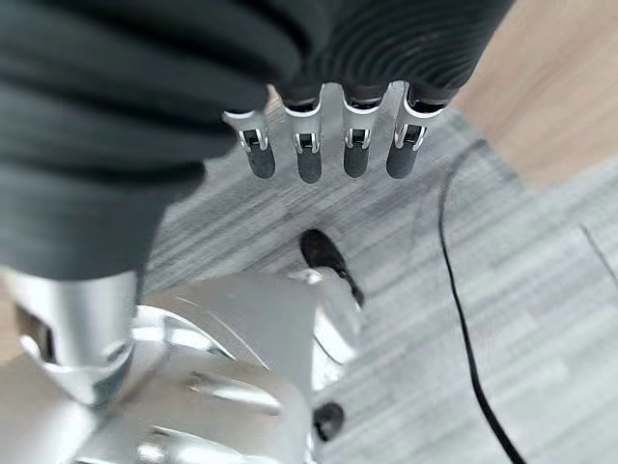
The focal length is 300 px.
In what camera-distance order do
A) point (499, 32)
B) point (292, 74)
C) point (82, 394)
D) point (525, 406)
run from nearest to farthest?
point (292, 74) → point (82, 394) → point (499, 32) → point (525, 406)

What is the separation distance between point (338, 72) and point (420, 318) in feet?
1.998

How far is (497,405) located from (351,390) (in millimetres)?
282

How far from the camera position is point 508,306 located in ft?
1.948

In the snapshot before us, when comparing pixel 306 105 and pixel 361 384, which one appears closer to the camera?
pixel 306 105

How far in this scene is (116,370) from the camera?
0.304ft

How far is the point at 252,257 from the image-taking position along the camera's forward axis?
63.2 centimetres

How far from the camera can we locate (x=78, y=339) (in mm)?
72

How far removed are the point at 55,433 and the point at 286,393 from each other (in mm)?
85

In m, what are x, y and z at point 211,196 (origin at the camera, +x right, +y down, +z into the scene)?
(-0.171, -0.105, 0.642)

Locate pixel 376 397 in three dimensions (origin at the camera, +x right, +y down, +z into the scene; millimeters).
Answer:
(165, 299, 607)

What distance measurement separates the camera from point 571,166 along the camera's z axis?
464 millimetres

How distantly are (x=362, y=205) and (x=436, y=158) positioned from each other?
175 mm

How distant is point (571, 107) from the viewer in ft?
1.314

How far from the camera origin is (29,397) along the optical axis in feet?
0.331

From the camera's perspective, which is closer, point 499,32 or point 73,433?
point 73,433

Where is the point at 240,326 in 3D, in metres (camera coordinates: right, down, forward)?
(-0.027, 0.042, 0.160)

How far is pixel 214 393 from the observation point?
125 millimetres

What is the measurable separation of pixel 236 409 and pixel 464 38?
0.139 m

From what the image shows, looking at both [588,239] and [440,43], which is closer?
[440,43]

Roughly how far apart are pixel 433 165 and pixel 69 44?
669 millimetres

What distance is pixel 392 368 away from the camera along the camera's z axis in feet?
1.988

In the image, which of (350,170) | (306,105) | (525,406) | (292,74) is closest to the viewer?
(292,74)
